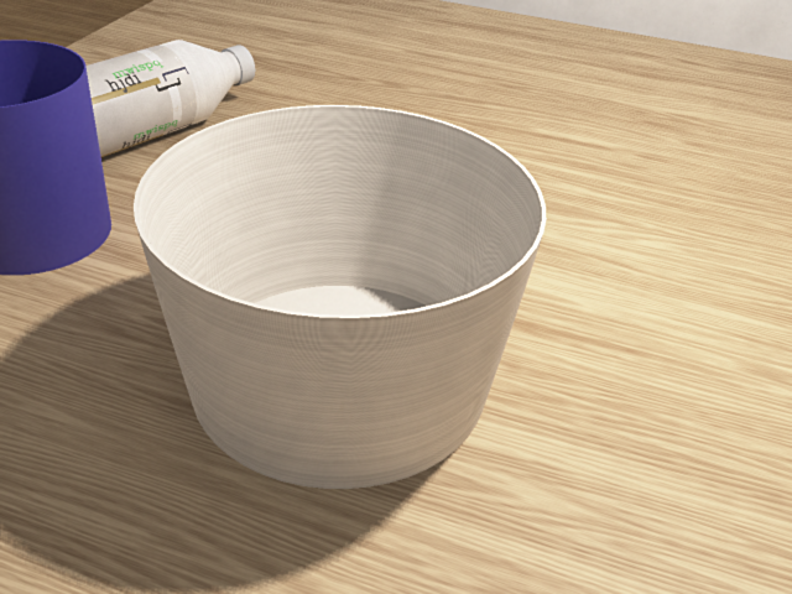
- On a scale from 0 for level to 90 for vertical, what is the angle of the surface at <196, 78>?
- 62°
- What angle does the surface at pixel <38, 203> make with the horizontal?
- 90°
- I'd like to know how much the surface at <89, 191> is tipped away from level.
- 90°
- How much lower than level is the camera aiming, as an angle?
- 37°
